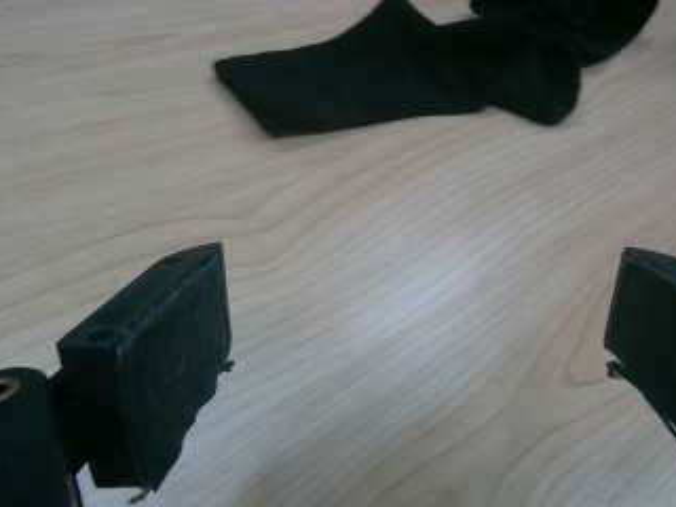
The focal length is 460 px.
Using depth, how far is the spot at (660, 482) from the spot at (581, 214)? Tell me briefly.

The real-world distance between the spot at (660, 482) and the spot at (581, 214) is approximately 11.2 cm.

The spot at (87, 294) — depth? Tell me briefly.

The spot at (87, 294) lies at roughly 15.2 cm from the camera.

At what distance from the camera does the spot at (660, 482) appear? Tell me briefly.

From the lens, the spot at (660, 482) is about 11.9 cm away.

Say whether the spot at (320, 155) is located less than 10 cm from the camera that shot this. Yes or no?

no

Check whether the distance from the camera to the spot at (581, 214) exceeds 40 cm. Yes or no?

no

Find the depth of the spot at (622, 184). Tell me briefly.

From the viewpoint of this photo, the spot at (622, 184) is 21.1 cm away.

